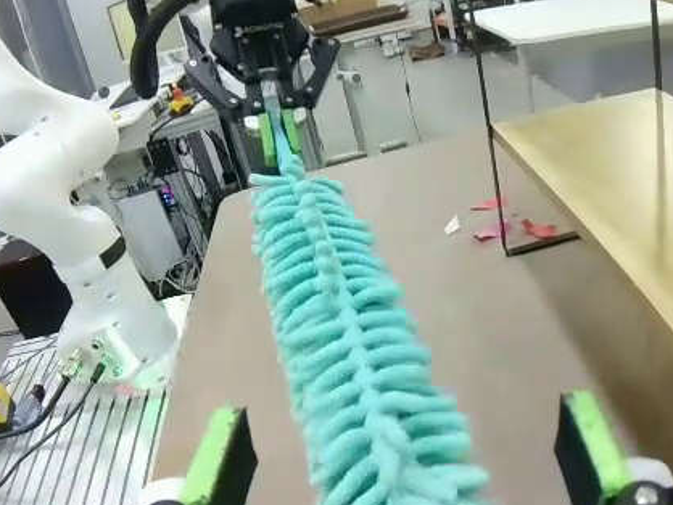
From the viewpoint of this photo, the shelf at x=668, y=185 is 384 millimetres away.
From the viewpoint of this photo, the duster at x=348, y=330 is 255 millimetres away.
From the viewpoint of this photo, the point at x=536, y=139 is 510 millimetres away.
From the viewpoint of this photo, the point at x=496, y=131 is 553 millimetres away.
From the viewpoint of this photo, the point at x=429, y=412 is 217 millimetres away.
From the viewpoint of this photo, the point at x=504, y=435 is 438 millimetres away.
